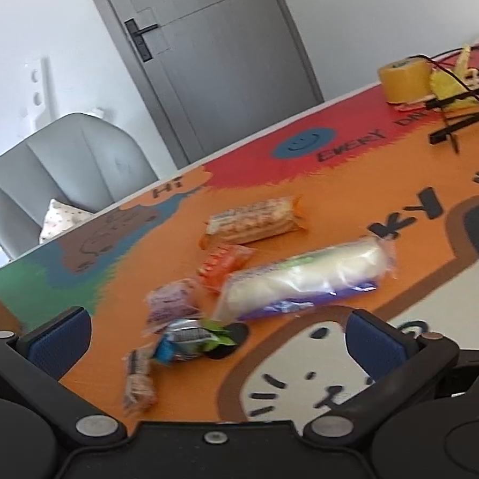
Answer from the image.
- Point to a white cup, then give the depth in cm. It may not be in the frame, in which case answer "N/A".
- N/A
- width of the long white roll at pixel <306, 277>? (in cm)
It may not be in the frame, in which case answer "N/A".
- It's about 3.7 cm across.
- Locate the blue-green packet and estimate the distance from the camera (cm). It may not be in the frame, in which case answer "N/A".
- <191, 336>, 27.0 cm
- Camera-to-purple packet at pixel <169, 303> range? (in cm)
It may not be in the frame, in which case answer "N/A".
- Roughly 30.8 cm from the viewpoint.
